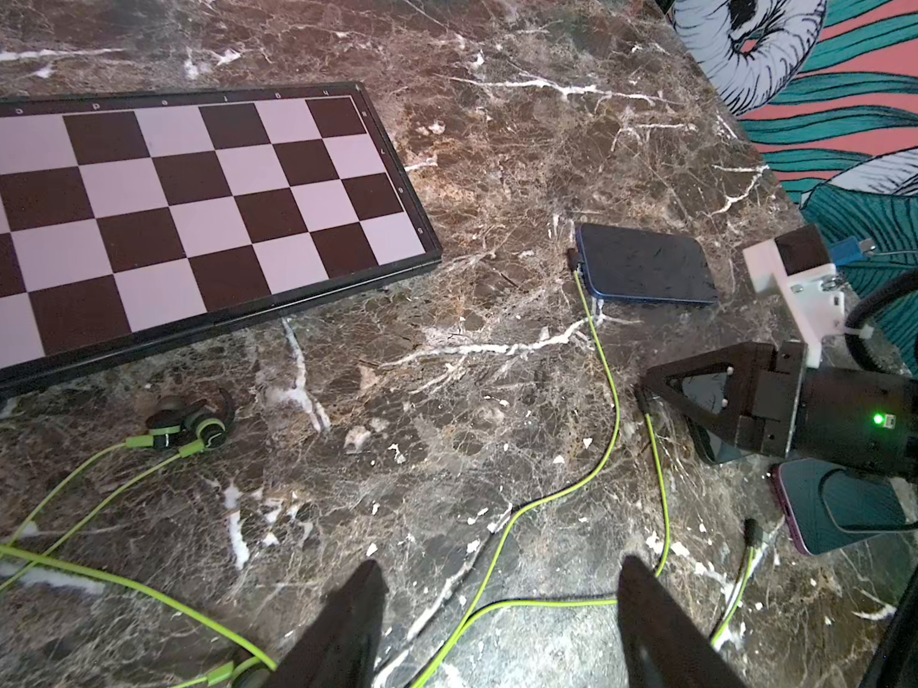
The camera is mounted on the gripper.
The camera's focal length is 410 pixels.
- What depth would a depth sensor at the camera report for the plug at column 644, row 398? Tell me briefly.
- I'd say 33.4 cm.
- Is the plug at column 644, row 398 located at the right of the gripper, in this picture?
- Yes
